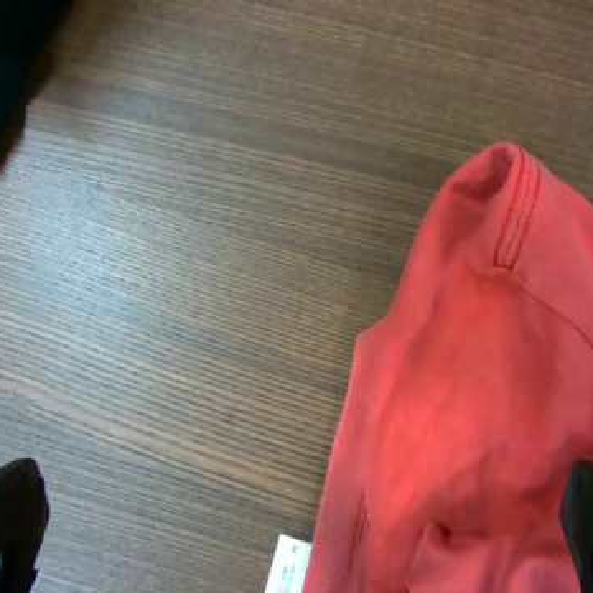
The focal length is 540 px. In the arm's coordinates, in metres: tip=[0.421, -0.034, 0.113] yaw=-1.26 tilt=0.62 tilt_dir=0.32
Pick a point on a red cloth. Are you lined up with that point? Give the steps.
Red cloth: pixel (550, 354)
Where the gripper would land if it went straight down: (308, 431)
Gap right in the image ≈ 0.090 m
Gap up in the image ≈ 0.030 m
Image right, in the arm's axes = (cos(yaw), sin(yaw)) = (cos(-1.26), sin(-1.26)) = (0.306, -0.952)
Image up, in the arm's axes = (-sin(yaw), cos(yaw)) = (0.952, 0.306)
Move = gap right × image right + gap up × image up = 0.090 × (0.306, -0.952) + 0.030 × (0.952, 0.306) = (0.056, -0.076) m
New position = tip + move = (0.421, -0.034) + (0.056, -0.076) = (0.477, -0.110) m
Distance to move = √(0.056² + (-0.076)²) = 0.094 m
Lined up (within 0.02 m)? 0.094 ≥ 0.02, so no
